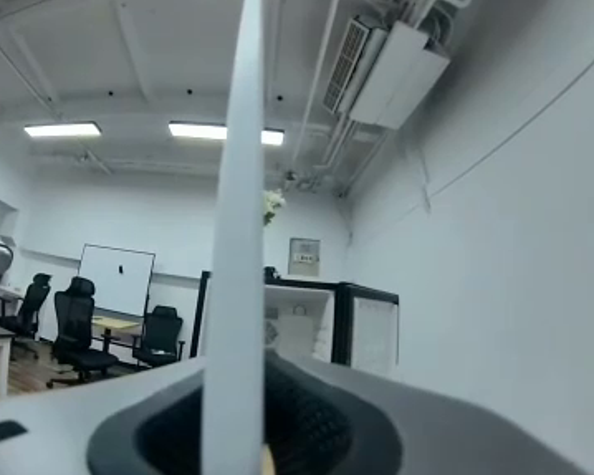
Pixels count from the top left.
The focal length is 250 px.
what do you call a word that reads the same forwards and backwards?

a palindrome

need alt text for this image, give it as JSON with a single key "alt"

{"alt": "Wide-angle view of a white-walled office with desk chairs, a whiteboard and a ceiling-mounted unit, partly blocked by a pale vertical bar close to the camera"}

Distance, the point at pixel <298, 323> to the spot at <426, 316>?

~1.54 meters

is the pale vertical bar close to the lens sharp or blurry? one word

Blurry

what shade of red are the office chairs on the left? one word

Black

